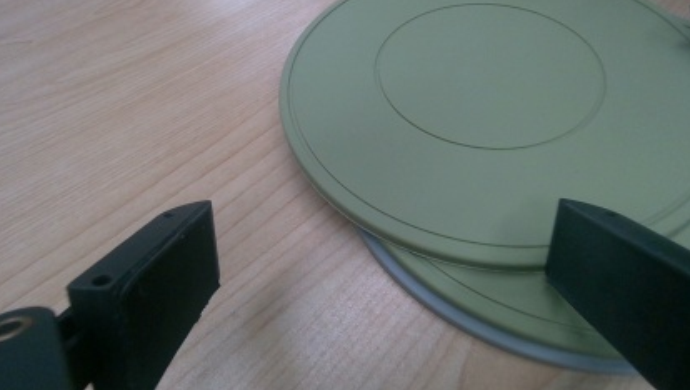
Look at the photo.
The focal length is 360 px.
How far off is pixel (624, 219) from whoever took this picture? Round it.
Answer: 7 cm
Pixel (145, 269) is how far from the camera? Round it.
Answer: 6 cm
For pixel (434, 182) and pixel (232, 104), which is farther from the camera?
Answer: pixel (232, 104)
What's the range from the camera to pixel (349, 135)? Round it.
Answer: 12 cm
